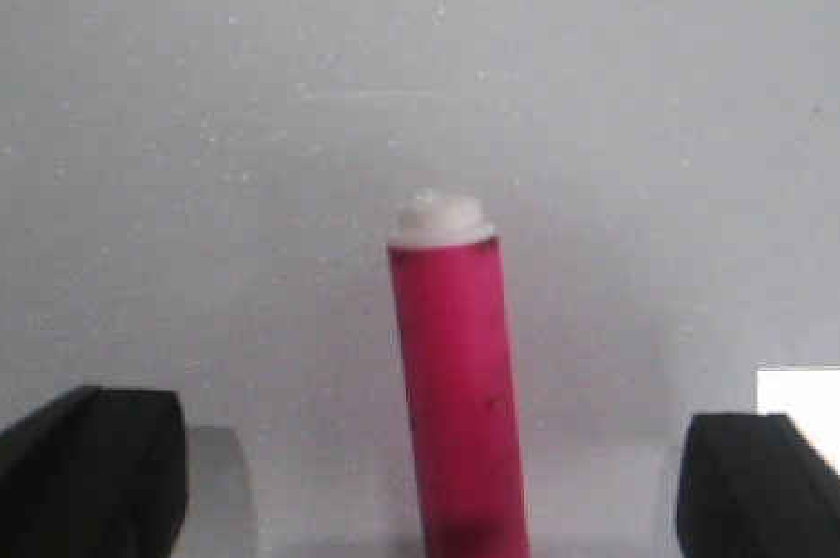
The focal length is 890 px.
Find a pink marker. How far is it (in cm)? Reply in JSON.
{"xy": [443, 247], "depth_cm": 12.0}
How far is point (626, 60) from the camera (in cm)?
13.0
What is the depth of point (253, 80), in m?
0.129
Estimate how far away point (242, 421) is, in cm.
13.5
